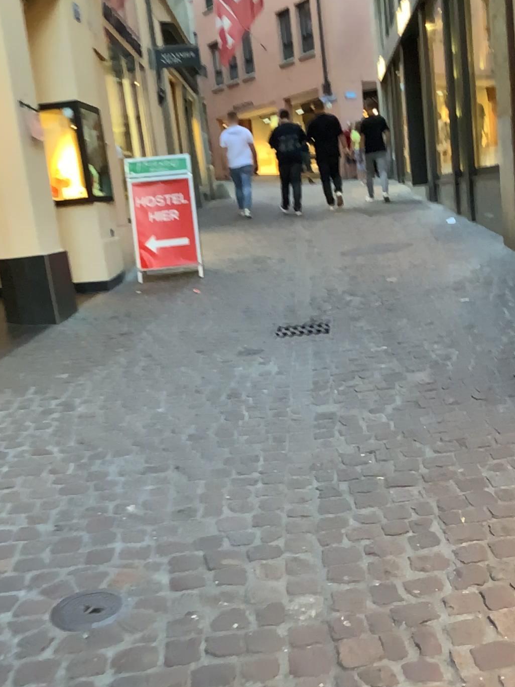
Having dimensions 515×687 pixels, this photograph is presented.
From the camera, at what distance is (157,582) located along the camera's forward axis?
2287mm

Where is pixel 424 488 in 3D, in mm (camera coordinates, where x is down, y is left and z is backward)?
(485, -558, -2657)

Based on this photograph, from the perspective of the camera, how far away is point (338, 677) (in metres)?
1.80

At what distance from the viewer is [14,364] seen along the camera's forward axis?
4.92 metres

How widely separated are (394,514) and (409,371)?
1.48 meters

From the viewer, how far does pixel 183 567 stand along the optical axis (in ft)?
7.74

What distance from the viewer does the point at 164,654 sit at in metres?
1.95

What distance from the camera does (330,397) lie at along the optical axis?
3709 millimetres

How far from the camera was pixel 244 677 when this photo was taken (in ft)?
6.05

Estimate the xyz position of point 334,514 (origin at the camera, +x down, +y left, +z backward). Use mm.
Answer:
(556, -249, -2587)

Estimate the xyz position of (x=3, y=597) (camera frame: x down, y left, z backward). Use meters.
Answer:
(0.72, 0.72, -2.28)

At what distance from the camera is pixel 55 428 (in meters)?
3.70

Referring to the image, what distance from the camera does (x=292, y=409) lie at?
3.63 metres

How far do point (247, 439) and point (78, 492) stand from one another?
2.40 ft
